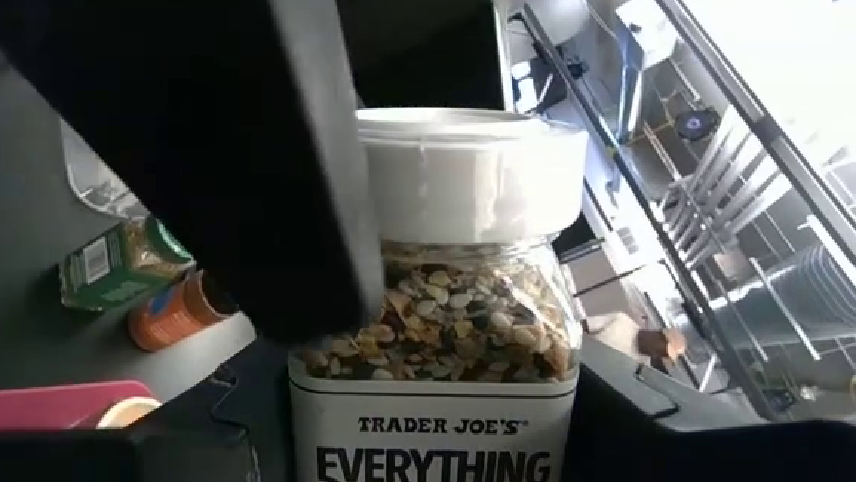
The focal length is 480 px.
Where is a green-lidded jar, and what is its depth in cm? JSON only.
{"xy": [135, 258], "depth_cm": 34.1}
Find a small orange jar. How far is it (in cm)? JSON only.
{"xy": [192, 304], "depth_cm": 38.7}
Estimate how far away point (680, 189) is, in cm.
384.4
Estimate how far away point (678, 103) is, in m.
3.628
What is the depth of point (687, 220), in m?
3.860
